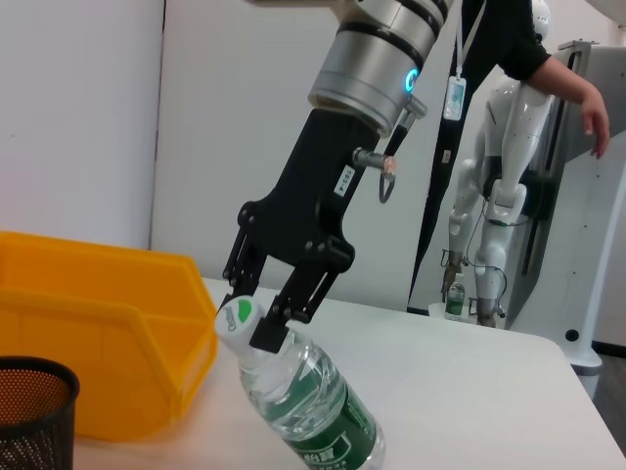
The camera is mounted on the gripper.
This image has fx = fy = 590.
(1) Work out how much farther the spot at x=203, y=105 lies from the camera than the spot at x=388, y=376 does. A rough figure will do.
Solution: 23 cm
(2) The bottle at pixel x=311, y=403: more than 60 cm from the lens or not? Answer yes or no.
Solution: no
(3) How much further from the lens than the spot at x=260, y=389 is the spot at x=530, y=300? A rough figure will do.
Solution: 166 cm
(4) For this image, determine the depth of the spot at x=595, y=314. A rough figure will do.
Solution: 200 cm
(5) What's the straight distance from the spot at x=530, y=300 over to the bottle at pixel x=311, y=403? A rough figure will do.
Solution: 182 cm
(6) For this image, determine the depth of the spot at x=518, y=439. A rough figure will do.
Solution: 55 cm
